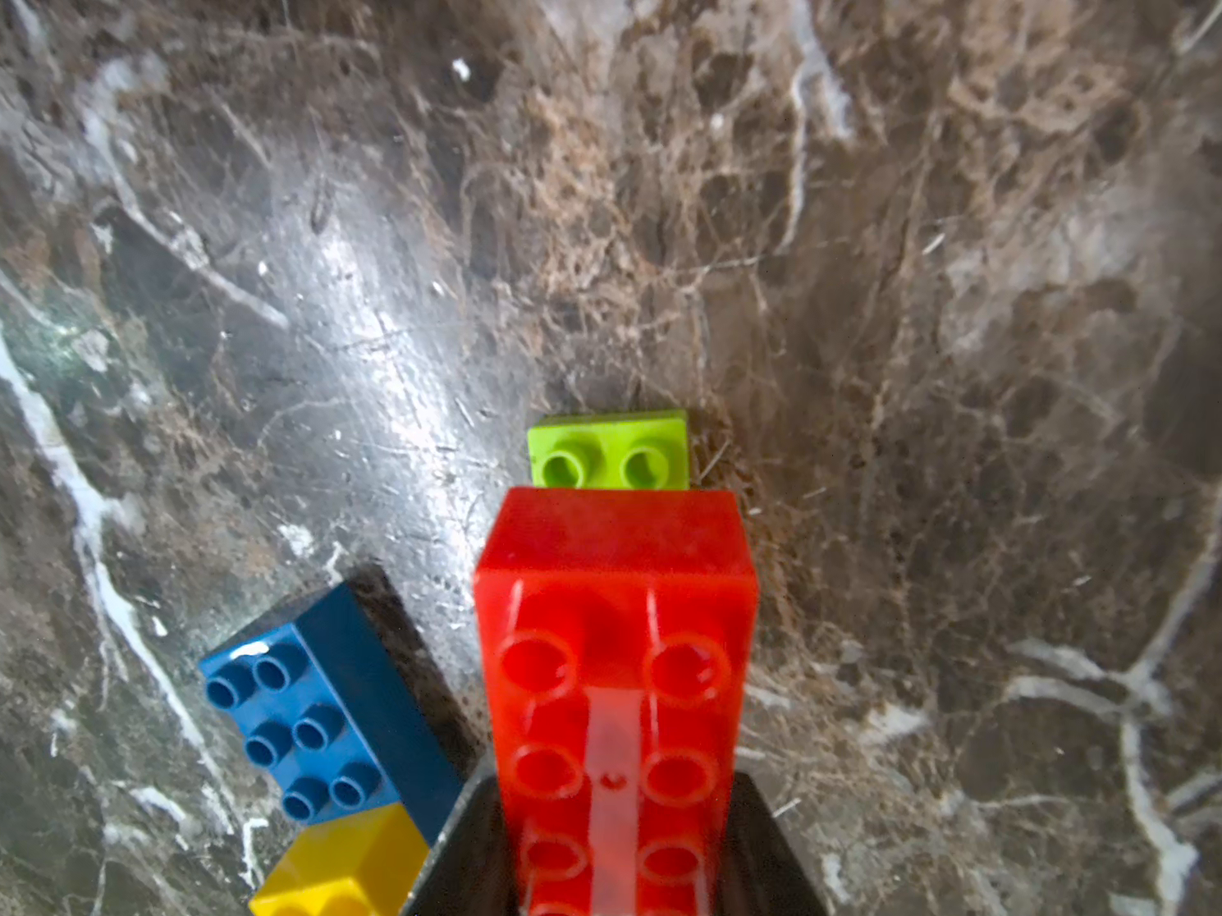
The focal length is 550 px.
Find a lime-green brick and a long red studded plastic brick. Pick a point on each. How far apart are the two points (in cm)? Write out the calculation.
Lime-green brick: at (615, 449), depth ≈ 10.8 cm
Long red studded plastic brick: at (615, 579), depth ≈ 6.2 cm
Offset in the image plane ≈ 1.7 cm
Depth offset = 10.8 - 6.2 = 4.6 cm
Straight-line distance = sqrt(offset in the image plane^2 + depth offset^2) = sqrt(1.7^2 + 4.6^2) = 4.9 cm
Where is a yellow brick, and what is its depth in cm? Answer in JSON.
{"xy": [331, 897], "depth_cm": 12.0}
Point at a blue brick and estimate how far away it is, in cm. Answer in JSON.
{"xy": [314, 695], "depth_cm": 12.9}
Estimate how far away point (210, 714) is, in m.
0.164
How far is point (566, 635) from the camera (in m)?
0.062
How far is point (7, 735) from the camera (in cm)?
18.4
